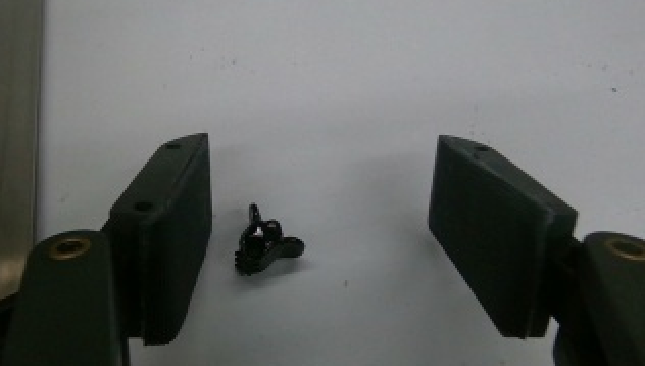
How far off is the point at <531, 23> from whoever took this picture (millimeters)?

148 millimeters

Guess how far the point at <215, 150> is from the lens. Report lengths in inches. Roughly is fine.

4 inches

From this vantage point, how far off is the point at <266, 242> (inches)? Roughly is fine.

4 inches

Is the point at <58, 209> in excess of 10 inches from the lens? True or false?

False

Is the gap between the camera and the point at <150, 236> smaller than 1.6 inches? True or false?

False

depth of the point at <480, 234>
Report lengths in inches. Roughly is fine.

3 inches

